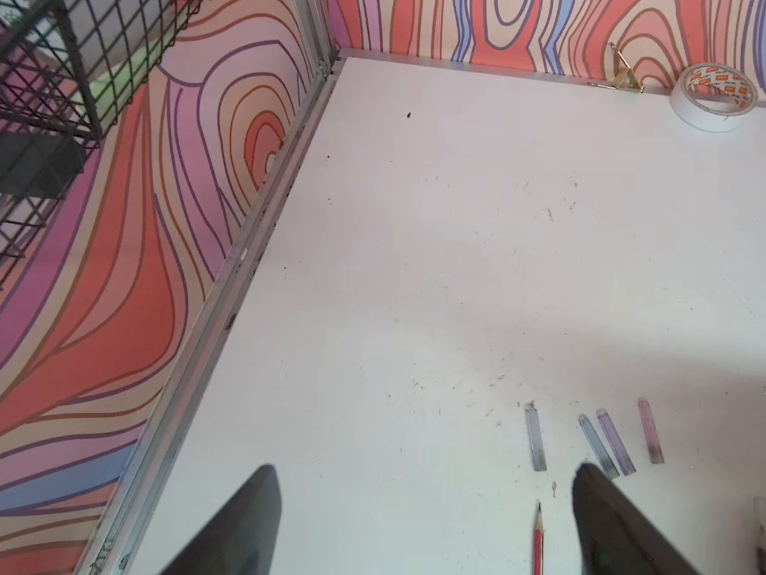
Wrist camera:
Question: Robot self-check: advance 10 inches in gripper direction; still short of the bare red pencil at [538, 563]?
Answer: Nope

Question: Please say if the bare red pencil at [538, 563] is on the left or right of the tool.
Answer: The answer is right.

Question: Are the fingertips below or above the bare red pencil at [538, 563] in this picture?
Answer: The fingertips appear above the bare red pencil at [538, 563] in the picture.

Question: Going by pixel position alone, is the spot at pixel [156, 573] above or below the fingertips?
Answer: The spot at pixel [156, 573] appears below the fingertips in the picture.

